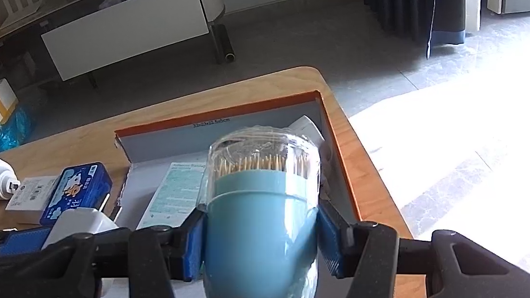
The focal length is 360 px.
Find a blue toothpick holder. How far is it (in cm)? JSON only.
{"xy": [261, 240], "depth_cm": 11.0}
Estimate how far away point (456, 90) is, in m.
1.00
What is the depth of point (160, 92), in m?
1.35
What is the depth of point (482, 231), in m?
0.62
